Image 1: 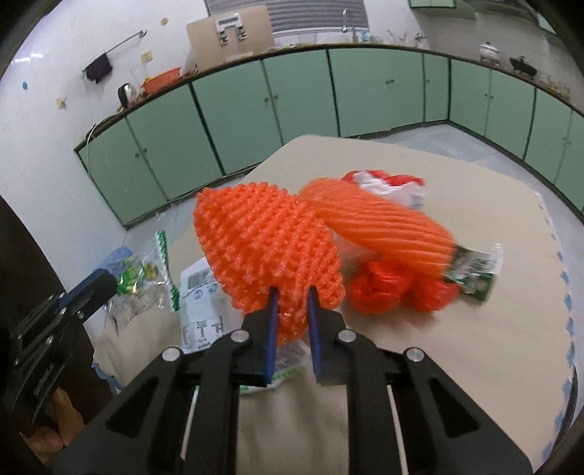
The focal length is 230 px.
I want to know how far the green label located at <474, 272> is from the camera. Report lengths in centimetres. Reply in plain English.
The green label located at <474, 272> sits about 15.9cm away.

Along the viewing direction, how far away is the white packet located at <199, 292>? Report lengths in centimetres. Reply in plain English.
It's 22.7cm away.

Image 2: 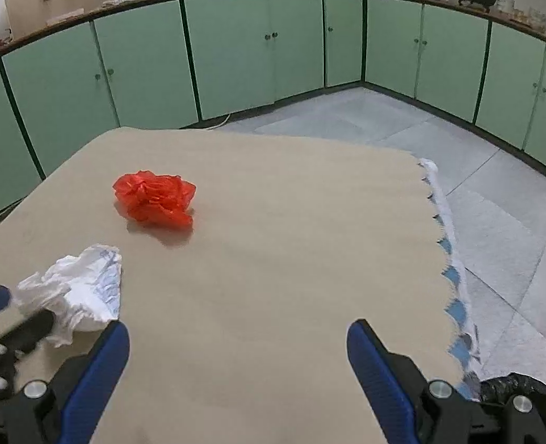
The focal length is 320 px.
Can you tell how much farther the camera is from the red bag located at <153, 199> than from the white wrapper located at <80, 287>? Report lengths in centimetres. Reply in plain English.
Roughly 6.9cm.

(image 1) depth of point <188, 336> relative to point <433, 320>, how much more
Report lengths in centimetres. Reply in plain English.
Point <188, 336> sits 2.8cm further back.

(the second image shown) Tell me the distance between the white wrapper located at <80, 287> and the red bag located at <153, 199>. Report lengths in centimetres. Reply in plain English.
Somewhere around 10.6cm.

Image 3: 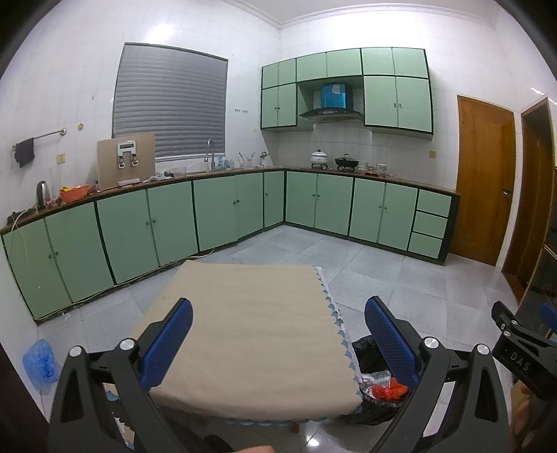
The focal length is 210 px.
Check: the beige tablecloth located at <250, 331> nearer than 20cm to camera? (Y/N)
N

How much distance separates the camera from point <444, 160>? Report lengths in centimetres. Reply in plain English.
Around 184.0cm.

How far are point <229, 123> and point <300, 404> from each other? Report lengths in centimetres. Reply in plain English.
Approximately 280.1cm.

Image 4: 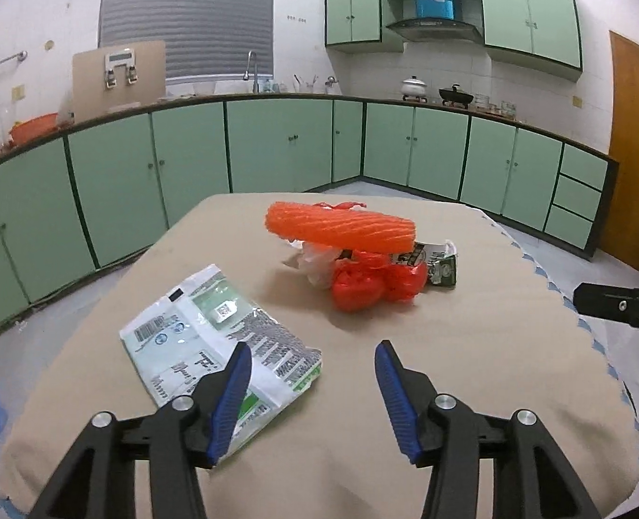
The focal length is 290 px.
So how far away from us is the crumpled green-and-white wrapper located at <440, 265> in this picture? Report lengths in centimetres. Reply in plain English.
That's 28.6cm.

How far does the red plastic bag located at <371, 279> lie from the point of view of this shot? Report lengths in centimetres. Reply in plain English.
Roughly 23.5cm.

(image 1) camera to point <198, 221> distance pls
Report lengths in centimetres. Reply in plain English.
14.3cm.

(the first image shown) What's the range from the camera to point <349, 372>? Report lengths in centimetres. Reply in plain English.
Estimated at 6.8cm.

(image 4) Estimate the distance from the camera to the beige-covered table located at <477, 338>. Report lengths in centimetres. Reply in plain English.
Somewhere near 22.2cm.

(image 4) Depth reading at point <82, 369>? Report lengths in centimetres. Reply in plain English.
I'd estimate 17.4cm.

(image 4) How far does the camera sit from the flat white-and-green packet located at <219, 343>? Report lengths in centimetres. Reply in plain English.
19.9cm.

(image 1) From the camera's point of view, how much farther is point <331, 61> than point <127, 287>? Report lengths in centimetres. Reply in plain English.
by 97.3cm

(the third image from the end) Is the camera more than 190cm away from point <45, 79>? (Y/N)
N

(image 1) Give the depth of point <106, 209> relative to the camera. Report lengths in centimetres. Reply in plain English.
115.1cm from the camera.

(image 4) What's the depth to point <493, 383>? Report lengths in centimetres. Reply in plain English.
About 17.9cm.

